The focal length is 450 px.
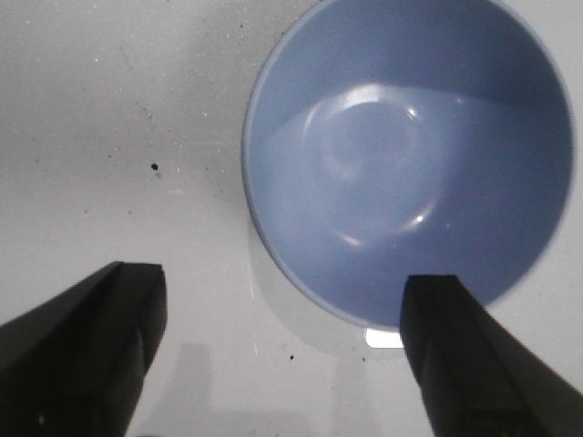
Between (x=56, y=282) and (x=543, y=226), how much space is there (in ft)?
0.72

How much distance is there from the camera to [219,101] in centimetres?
21.8

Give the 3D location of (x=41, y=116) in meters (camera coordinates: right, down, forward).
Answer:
(-0.116, -0.038, 0.208)

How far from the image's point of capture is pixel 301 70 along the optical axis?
0.18 m

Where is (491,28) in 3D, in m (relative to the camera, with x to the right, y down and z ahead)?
(0.080, -0.068, 0.182)

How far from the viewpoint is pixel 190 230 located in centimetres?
22.0

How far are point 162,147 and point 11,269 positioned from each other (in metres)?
0.09

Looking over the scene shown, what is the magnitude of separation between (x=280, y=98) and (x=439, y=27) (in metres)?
0.07

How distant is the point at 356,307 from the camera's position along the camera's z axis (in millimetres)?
182

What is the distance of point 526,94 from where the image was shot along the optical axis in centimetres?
19.2

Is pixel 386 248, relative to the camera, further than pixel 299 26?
Yes

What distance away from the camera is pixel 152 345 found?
0.10m

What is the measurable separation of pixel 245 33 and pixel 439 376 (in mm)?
182

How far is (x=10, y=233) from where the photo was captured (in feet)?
0.69

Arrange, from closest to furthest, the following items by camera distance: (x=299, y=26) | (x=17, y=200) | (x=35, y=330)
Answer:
(x=35, y=330), (x=299, y=26), (x=17, y=200)

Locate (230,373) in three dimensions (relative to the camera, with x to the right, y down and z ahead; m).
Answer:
(-0.031, 0.089, 0.228)

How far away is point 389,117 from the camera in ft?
0.74

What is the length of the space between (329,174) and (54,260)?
138mm

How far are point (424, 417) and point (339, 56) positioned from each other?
193 millimetres

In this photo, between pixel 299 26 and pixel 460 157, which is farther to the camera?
pixel 460 157

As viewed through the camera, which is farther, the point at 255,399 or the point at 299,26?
the point at 255,399

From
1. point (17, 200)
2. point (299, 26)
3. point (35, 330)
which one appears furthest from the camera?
point (17, 200)

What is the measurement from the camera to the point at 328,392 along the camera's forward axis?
0.24m
